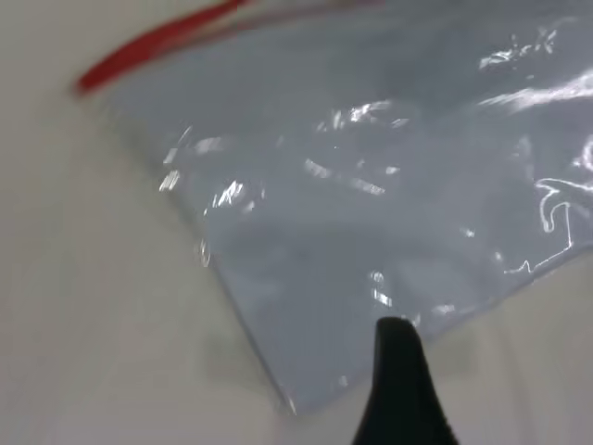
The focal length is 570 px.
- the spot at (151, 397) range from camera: 348 millimetres
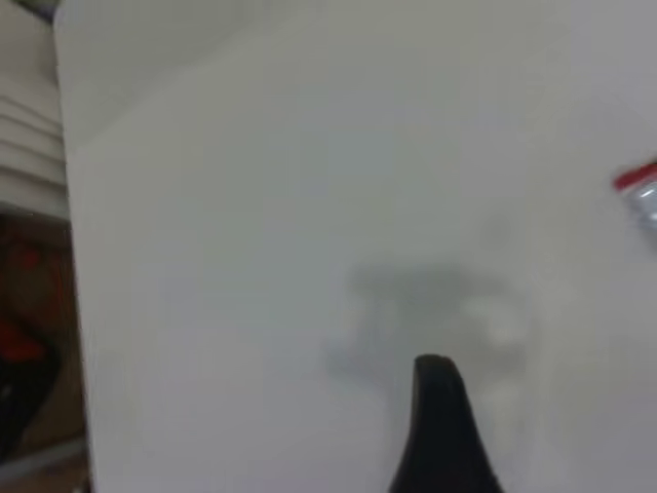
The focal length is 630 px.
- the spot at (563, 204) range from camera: 549 millimetres
